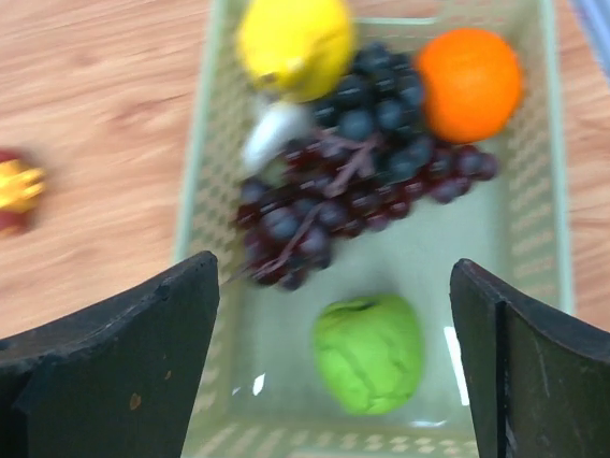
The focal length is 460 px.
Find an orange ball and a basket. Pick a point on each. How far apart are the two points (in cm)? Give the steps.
Orange ball: pixel (468, 66), depth ≈ 28.1 cm
Basket: pixel (270, 420), depth ≈ 29.6 cm
Difference in the image plane ≈ 25.6 cm
Depth difference = 29.6 - 28.1 = 1.5 cm
Distance = √(difference in the image plane² + depth difference²) = √(25.6² + 1.5²) = 25.6 cm
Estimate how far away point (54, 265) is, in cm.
33.5
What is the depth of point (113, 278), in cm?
33.0
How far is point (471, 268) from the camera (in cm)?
12.6
